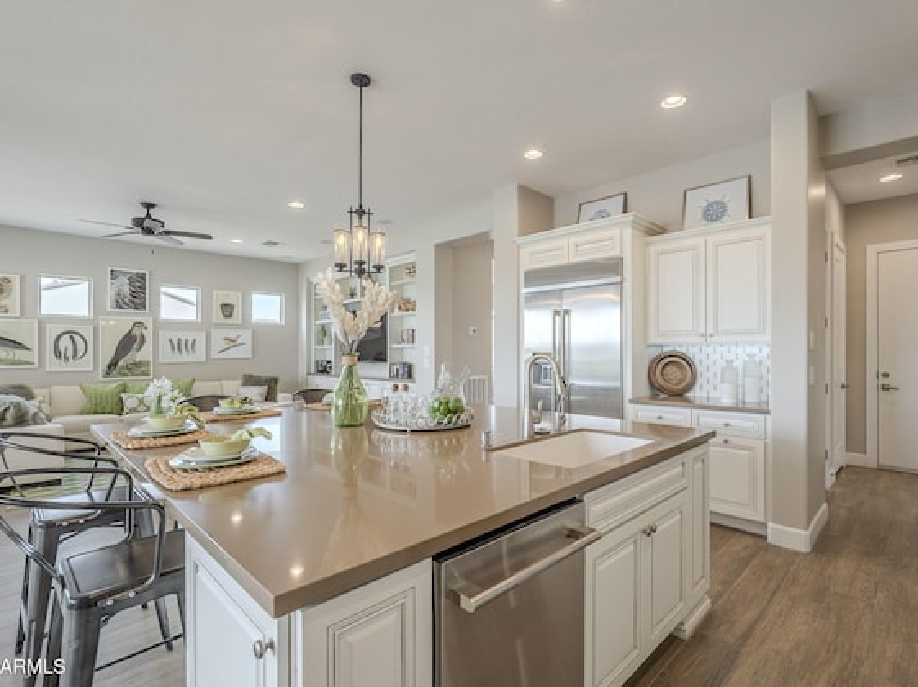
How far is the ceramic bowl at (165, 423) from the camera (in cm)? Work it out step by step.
Edge pixels: (144, 422), (185, 422)
True size ~ 16.9 cm
Size in pixels = 185 - 144 = 41 px
Focal length ~ 470 px
Distance from the camera = focal length * true size / size in pixels = 470 * 16.9 / 41 = 193.7 cm
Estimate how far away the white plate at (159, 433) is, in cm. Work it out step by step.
Edge pixels: (126, 433), (197, 427)
True size ~ 29.1 cm
Size in pixels = sqrt((197 - 126)**2 + (433 - 427)**2) = 71 px
Distance from the camera = focal length * true size / size in pixels = 470 * 29.1 / 71 = 192.6 cm
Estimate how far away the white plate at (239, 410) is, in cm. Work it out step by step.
Edge pixels: (212, 411), (260, 409)
True size ~ 26.2 cm
Size in pixels = sqrt((260 - 212)**2 + (411 - 409)**2) = 48 px
Distance from the camera = focal length * true size / size in pixels = 470 * 26.2 / 48 = 256.5 cm
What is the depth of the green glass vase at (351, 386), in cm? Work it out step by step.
Edge pixels: (349, 354), (349, 427)
True size ~ 34.7 cm
Size in pixels = 427 - 354 = 73 px
Distance from the camera = focal length * true size / size in pixels = 470 * 34.7 / 73 = 223.4 cm
